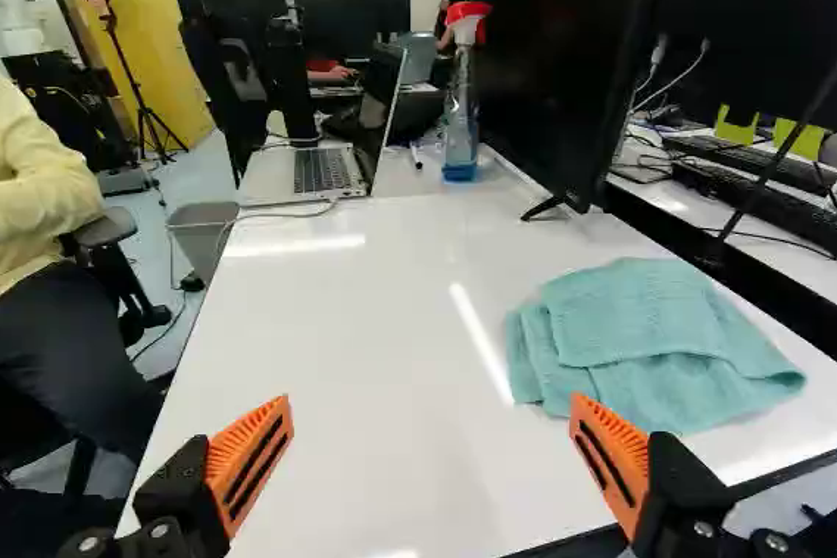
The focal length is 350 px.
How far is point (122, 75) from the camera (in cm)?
300.9
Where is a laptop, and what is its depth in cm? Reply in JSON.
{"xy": [312, 174], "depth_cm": 68.7}
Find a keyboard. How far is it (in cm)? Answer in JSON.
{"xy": [799, 174], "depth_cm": 67.1}
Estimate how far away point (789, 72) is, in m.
0.50
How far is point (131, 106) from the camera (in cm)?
321.6
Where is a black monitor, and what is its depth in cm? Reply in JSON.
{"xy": [567, 47], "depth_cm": 45.6}
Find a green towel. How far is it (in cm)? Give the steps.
Pixel: (636, 334)
Edges: (508, 346), (773, 346)
Size in pixels = 773 - 508 = 265 px
True size ~ 23.0 cm
Depth = focal length * true size / size in pixels = 350 * 23.0 / 265 = 30.4 cm
